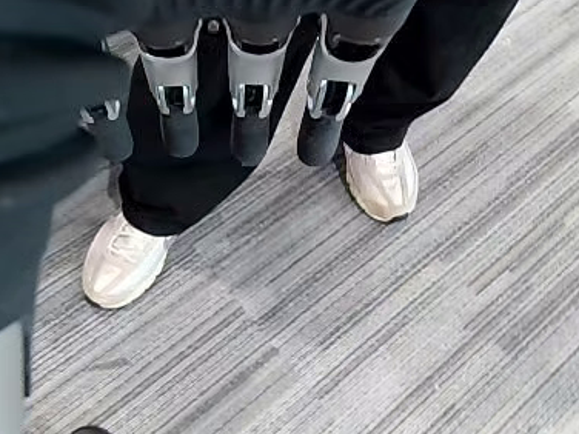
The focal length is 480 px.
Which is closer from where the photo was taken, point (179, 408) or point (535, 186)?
point (179, 408)

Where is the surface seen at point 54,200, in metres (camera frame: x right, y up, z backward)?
(-0.033, 0.002, -0.064)

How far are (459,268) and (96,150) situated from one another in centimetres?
73.3

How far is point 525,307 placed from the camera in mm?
736

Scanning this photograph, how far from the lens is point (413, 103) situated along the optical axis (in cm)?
67.7

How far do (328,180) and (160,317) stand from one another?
0.335 meters

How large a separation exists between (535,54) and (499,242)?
15.37 inches

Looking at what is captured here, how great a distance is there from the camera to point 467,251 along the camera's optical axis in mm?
760

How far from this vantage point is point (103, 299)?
1.913ft

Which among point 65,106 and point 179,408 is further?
point 179,408

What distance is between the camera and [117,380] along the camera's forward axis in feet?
1.918

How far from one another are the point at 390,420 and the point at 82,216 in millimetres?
509

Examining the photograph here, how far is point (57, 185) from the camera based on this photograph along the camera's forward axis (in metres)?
0.064

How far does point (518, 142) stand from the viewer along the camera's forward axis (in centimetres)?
86.7

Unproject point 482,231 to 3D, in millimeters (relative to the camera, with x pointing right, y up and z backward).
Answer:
(285, -24, -780)

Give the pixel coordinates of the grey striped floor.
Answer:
(488, 351)

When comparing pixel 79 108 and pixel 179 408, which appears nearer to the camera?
pixel 79 108

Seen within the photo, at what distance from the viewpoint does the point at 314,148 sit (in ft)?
0.574
